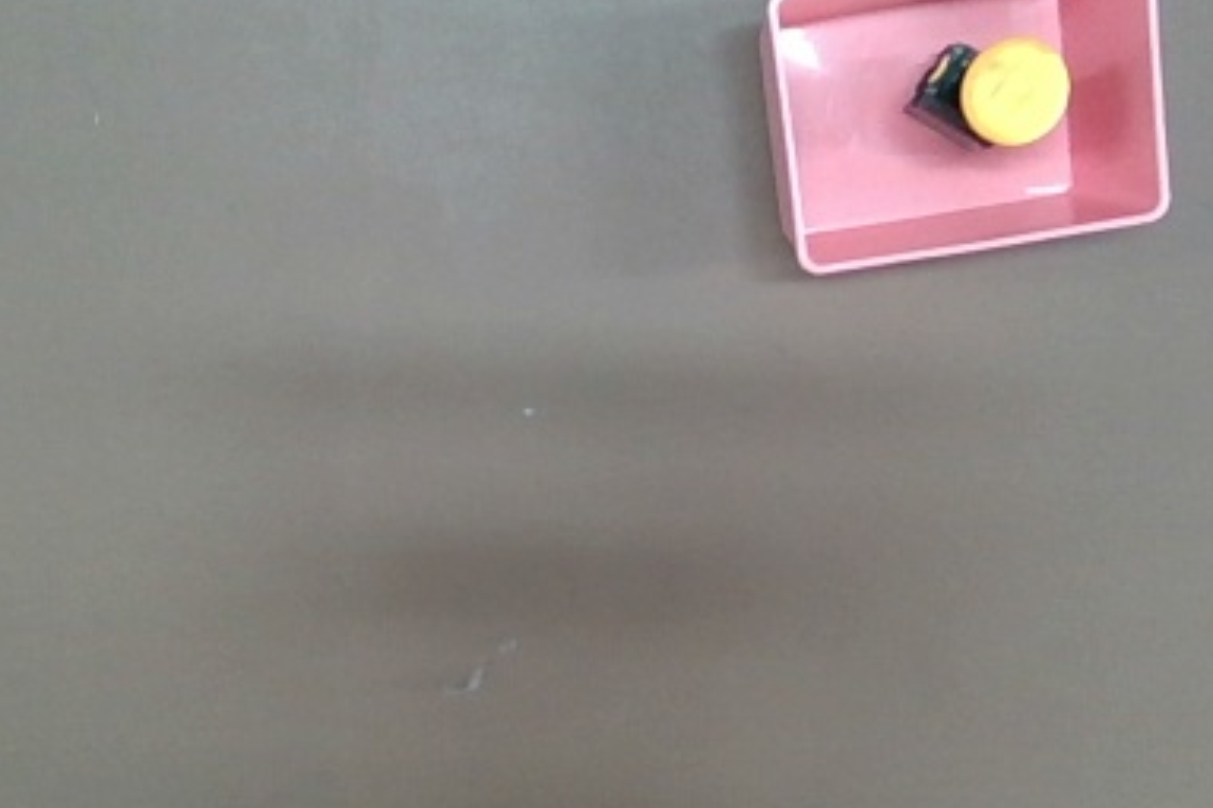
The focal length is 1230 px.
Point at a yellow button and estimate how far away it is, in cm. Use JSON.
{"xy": [1011, 93], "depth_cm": 45.1}
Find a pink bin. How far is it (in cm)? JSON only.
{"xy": [878, 188], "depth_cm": 53.6}
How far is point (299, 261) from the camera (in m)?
0.547
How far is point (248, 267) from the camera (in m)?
0.547
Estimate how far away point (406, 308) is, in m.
0.550
